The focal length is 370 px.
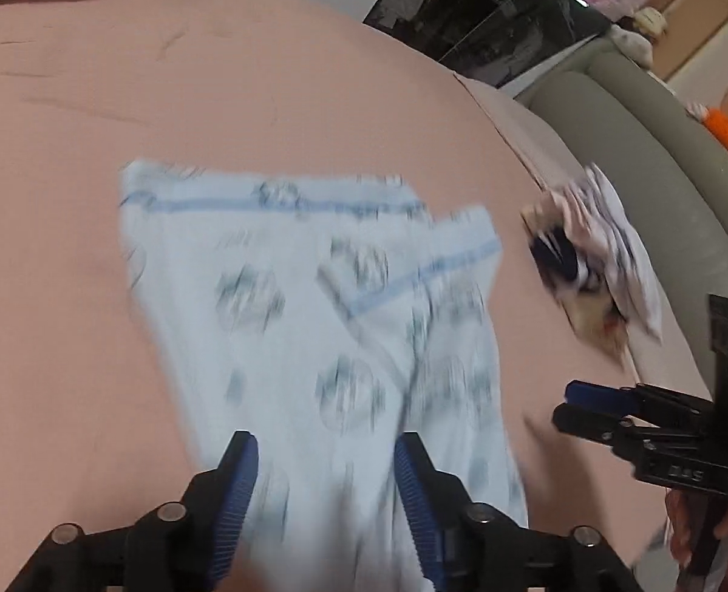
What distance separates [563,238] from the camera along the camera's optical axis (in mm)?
425

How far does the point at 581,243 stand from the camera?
1.307ft

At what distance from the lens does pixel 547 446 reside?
0.303 metres

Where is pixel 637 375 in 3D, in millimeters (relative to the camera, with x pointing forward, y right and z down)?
(520, 490, 122)

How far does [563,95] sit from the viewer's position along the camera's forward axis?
3.301 ft

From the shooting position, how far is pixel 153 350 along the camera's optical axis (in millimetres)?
176

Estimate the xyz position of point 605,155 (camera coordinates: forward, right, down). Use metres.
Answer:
(0.914, 0.744, -0.447)

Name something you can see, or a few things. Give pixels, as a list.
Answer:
- blue printed garment (324, 340)

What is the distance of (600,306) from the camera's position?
419mm

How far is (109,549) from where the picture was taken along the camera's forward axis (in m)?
0.055

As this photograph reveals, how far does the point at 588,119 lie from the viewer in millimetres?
948
